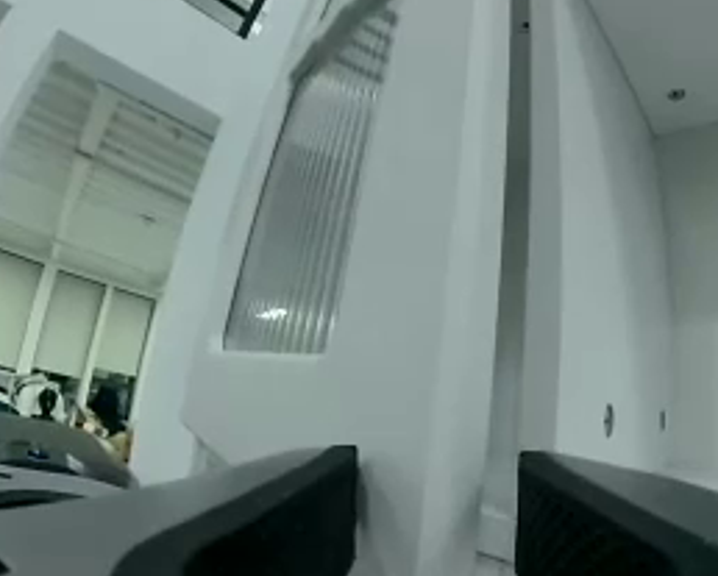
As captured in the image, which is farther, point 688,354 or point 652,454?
point 688,354

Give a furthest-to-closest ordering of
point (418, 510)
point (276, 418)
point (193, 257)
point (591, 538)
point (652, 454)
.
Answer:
1. point (193, 257)
2. point (652, 454)
3. point (276, 418)
4. point (418, 510)
5. point (591, 538)

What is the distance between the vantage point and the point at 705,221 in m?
0.282

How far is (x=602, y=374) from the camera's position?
0.158 meters

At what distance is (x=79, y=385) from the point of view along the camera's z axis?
5886mm

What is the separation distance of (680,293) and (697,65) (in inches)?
7.61

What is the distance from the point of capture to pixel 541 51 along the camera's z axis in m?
0.167

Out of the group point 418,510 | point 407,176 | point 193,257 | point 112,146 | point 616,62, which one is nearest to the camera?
point 418,510

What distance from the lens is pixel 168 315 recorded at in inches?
57.75

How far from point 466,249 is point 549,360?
0.176ft

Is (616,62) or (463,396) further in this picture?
(616,62)

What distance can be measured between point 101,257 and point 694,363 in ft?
18.620

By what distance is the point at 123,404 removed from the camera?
620.5 cm

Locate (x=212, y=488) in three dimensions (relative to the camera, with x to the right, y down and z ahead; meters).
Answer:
(-0.028, 0.037, 0.076)

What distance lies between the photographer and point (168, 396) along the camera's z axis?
1.222 m

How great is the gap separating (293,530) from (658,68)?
1.224ft

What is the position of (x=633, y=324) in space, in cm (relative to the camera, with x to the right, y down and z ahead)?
(15.0, 2.3, 20.1)

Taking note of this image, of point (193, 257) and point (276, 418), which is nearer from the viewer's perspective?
point (276, 418)

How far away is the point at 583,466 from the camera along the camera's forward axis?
0.255 ft

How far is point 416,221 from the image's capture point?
0.122 m

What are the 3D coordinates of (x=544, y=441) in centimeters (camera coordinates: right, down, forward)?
(6.2, 5.4, 13.2)

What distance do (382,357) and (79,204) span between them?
416.2cm

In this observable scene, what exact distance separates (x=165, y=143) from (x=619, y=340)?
2.727m
